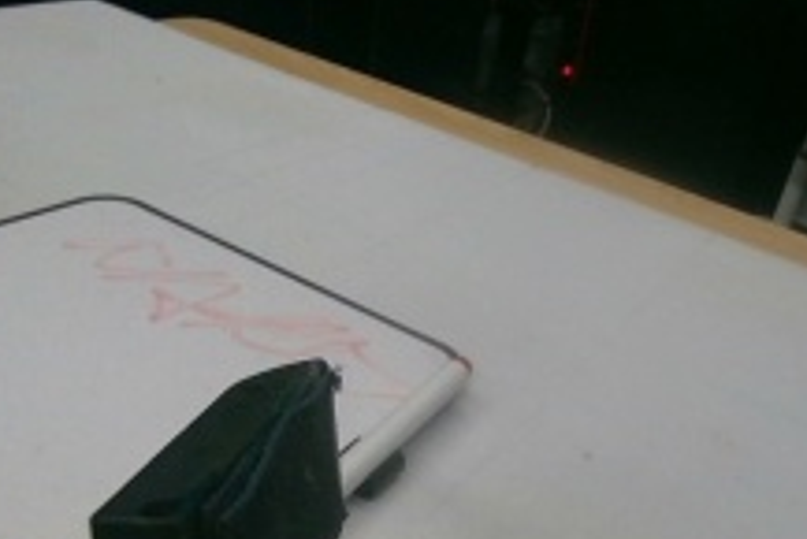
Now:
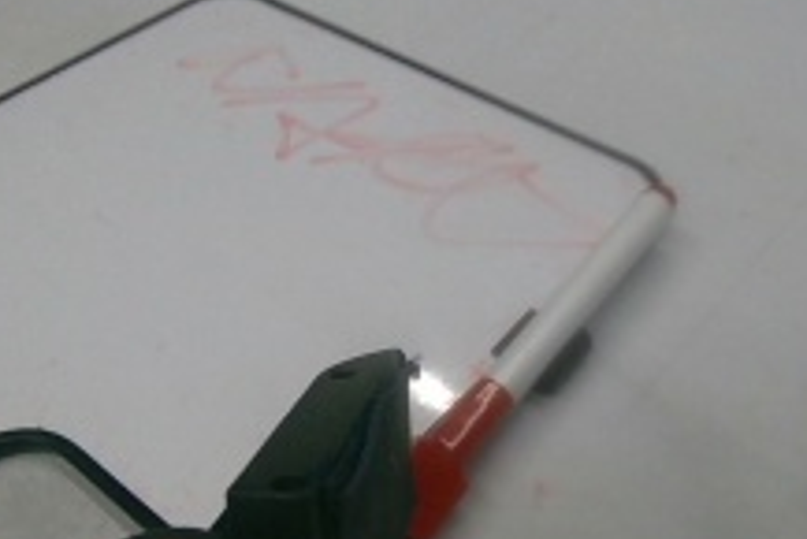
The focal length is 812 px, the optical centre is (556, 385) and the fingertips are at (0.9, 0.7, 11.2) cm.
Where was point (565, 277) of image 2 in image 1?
[384, 417]
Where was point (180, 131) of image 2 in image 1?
[62, 294]
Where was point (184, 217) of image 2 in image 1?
[63, 356]
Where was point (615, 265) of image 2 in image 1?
[424, 409]
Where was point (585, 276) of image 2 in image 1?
[401, 414]
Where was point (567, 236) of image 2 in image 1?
[386, 390]
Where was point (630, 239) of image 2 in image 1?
[438, 390]
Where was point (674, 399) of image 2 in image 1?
[467, 504]
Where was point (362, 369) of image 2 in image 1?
[271, 383]
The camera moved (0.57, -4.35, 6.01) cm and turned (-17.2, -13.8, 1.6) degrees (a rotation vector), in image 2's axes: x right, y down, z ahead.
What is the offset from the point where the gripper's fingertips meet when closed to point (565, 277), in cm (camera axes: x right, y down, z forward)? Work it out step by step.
Same point in image 1: (384, 417)
Lens distortion: small
Without the rotation = (384, 417) rotated by (17.2, 13.8, -1.6) degrees = (579, 171)
Parallax in y = 171 - 277 = -106 px
Pixels from centre = 171 - 385 = -214 px
Depth = (focal length * move down - pixels from centre * move ahead) / parallax = (812 * (-4.35) - (-214) * 6.01) / (-106) = (-3532.2 - (-1286.14)) / (-106) = -2246.06 / (-106) = 21.2 cm
Right of the camera = (x - centre x) * depth / focal length = (565 - 556) * 21.2 / 812 = 0.2 cm
Down from the camera = (y - centre y) * depth / focal length = (277 - 385) * 21.2 / 812 = -2.8 cm
Offset = (right, down, depth) - fingertips = (0.2, -2.8, 21.2) - (0.9, 0.7, 11.2) = (-0.7, -3.5, 10.0) cm
Would closing now pinch that exact spot? no
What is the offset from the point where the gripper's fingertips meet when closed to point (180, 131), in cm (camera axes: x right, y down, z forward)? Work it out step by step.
Same point in image 1: (62, 294)
Lens distortion: small
Without the rotation = (62, 294) rotated by (17.2, 13.8, -1.6) degrees = (269, 66)
Parallax in x = 269 - 180 = 89 px
Pixels from centre = 269 - 556 = -287 px
Depth = (focal length * move right - pixels from centre * move ahead) / parallax = (812 * 0.57 - (-287) * 6.01) / 89 = (462.84 - (-1724.87)) / 89 = 2187.71 / 89 = 24.6 cm
Right of the camera = (x - centre x) * depth / focal length = (180 - 556) * 24.6 / 812 = -11.4 cm
Down from the camera = (y - centre y) * depth / focal length = (131 - 385) * 24.6 / 812 = -7.7 cm
Offset = (right, down, depth) - fingertips = (-11.4, -7.7, 24.6) - (0.9, 0.7, 11.2) = (-12.3, -8.4, 13.4) cm
Would closing now pinch that exact spot? no
